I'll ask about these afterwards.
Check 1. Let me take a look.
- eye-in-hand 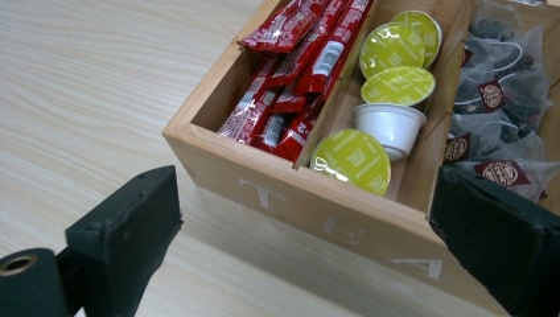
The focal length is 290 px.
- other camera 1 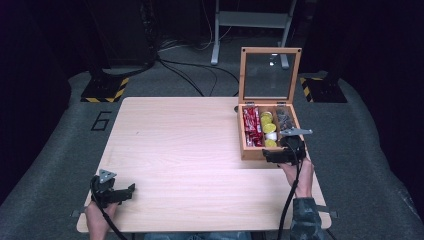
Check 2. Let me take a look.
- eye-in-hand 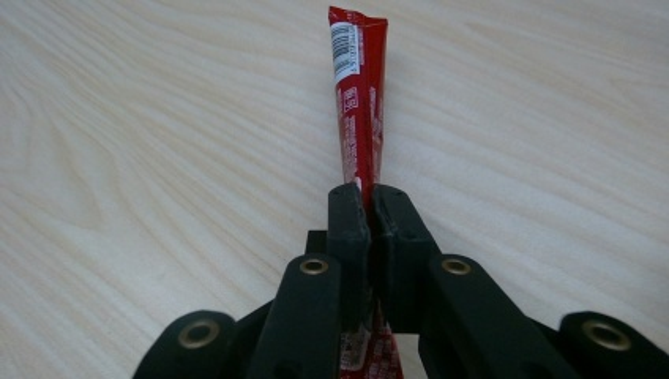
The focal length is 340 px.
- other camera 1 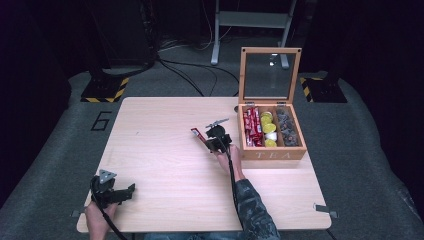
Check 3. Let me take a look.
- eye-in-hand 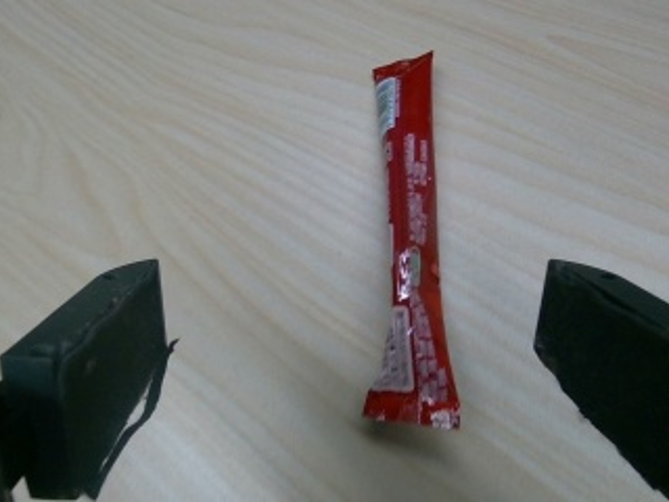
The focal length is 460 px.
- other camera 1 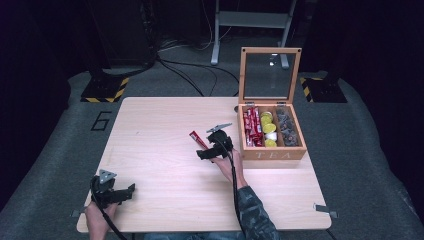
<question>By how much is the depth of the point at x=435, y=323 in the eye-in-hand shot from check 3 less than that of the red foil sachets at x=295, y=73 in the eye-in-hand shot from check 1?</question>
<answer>4.7 centimeters</answer>
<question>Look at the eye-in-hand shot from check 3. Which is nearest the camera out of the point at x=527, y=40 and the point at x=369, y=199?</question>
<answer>the point at x=369, y=199</answer>
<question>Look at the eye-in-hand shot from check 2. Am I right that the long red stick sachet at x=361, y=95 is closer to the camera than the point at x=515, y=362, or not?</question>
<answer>no</answer>
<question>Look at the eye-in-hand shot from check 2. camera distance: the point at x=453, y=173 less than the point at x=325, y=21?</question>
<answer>yes</answer>
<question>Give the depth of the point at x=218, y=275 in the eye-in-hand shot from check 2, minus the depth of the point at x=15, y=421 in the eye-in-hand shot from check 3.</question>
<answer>8.3 centimeters</answer>
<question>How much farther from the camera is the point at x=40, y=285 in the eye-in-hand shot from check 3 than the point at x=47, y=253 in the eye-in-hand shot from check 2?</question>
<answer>2.3 centimeters</answer>
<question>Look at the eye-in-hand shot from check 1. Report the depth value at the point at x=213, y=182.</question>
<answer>20.4 centimeters</answer>
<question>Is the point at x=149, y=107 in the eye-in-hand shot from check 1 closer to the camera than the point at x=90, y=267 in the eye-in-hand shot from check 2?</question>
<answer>no</answer>
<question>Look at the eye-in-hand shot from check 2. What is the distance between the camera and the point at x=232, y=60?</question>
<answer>18.7 centimeters</answer>
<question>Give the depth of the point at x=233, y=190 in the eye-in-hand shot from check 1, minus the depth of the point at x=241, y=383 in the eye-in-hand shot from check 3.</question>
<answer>4.9 centimeters</answer>
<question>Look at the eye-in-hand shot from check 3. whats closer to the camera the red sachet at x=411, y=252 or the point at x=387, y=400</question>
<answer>the point at x=387, y=400</answer>
